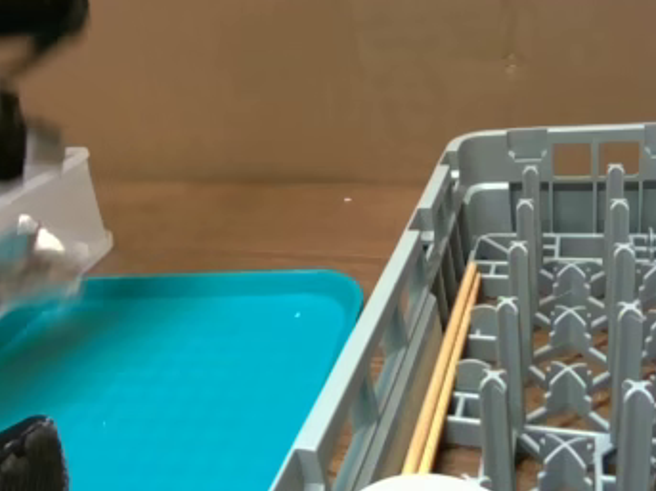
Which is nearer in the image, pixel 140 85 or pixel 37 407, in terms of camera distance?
pixel 37 407

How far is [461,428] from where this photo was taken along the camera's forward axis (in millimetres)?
327

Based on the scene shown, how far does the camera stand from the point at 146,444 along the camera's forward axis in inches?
14.79

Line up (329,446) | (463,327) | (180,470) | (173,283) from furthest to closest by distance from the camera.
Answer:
(173,283), (463,327), (180,470), (329,446)

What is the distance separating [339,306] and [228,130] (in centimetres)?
33.4

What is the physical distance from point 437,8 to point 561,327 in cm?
33.9

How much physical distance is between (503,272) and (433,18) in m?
0.26

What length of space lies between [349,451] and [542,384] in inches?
5.70

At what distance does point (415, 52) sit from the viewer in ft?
1.94

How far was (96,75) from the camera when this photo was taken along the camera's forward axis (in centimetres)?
76.0

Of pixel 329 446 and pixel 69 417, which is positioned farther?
pixel 69 417

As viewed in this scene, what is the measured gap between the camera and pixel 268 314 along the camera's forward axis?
0.48 meters

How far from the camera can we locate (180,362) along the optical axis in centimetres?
44.5

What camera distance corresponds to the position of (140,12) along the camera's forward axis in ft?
2.27

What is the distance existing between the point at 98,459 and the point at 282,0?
0.46 m

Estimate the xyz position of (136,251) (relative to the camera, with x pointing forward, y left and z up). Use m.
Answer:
(0.633, 0.191, -0.005)

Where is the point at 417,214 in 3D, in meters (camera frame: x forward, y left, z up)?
(0.358, -0.052, 0.018)

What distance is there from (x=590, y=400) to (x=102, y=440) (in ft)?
0.93

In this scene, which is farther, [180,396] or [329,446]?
[180,396]

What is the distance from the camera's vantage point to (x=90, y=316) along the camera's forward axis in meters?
0.52

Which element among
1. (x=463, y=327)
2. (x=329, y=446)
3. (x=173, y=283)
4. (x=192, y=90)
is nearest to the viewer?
(x=329, y=446)

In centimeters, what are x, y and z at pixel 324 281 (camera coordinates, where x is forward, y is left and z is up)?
(48.8, 0.2, -2.8)

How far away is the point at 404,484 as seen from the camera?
0.18 metres
